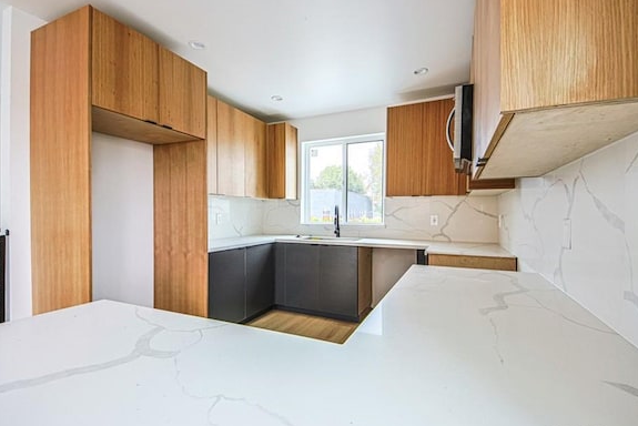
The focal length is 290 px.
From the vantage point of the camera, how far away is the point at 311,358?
611mm

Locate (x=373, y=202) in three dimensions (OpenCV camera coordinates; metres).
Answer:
(0.67, -0.13, 3.63)

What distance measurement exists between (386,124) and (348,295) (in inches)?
73.3

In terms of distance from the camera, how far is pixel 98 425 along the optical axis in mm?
419

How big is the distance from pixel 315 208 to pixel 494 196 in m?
2.05

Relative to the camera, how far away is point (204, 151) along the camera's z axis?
92.6 inches

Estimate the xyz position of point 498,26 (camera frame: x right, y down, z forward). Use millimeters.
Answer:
(377, -394, 619)

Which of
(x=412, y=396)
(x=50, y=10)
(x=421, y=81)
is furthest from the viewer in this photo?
(x=421, y=81)

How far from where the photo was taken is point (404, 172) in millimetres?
3013

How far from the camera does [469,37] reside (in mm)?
2037

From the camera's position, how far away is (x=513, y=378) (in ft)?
1.83

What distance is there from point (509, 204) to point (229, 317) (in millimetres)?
2592

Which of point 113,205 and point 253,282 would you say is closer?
point 113,205

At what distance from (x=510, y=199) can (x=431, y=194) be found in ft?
2.46

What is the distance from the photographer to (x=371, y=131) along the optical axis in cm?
354

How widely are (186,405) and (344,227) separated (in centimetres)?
332

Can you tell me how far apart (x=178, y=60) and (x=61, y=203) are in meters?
1.22

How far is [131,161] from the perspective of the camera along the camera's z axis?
2.35m

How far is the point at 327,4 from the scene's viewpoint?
5.68ft

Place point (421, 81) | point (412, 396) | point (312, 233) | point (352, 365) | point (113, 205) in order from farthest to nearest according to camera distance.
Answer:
point (312, 233) > point (421, 81) > point (113, 205) > point (352, 365) > point (412, 396)

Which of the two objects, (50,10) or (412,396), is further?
(50,10)

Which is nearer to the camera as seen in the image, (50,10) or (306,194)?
(50,10)

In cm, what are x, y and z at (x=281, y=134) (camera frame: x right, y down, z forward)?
(-47, -98, 366)
